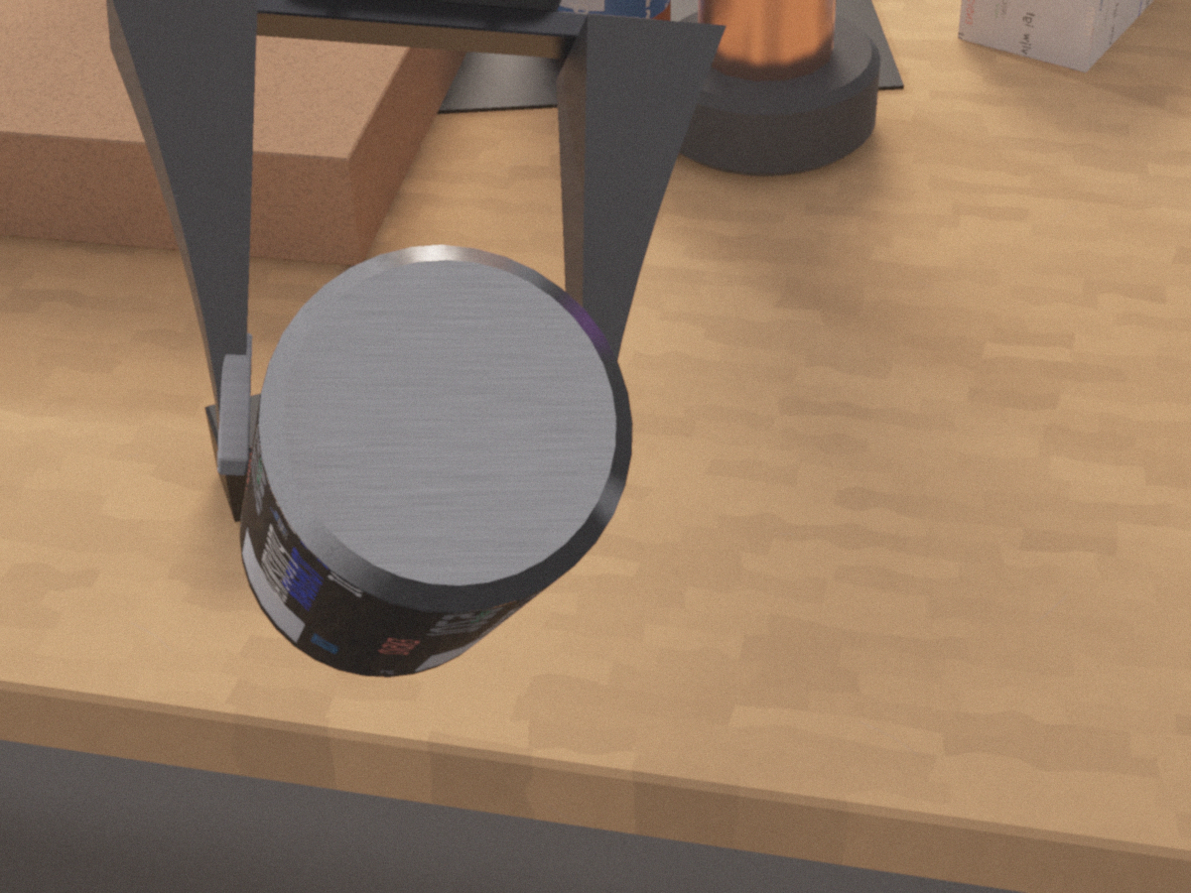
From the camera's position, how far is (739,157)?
774 mm

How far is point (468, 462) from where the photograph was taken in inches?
12.89

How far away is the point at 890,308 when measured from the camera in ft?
2.338

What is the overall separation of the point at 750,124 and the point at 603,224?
382 mm

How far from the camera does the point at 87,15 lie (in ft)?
2.635

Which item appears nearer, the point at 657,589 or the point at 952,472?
the point at 657,589

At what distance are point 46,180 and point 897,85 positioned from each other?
366mm

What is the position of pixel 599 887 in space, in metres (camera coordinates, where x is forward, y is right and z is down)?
(1.467, 0.003, 0.341)

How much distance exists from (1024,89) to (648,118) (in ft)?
1.573

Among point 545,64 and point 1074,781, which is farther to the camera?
point 545,64

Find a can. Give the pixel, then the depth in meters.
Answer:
(428, 457), 0.326 meters

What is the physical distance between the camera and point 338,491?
322 mm

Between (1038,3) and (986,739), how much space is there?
0.413m

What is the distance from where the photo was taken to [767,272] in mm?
733

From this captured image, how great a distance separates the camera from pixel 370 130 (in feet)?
2.404

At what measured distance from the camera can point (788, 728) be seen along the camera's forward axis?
55.3 cm

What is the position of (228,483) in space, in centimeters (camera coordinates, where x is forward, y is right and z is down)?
(61.6, -11.9, 1.2)

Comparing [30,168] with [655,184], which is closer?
[655,184]
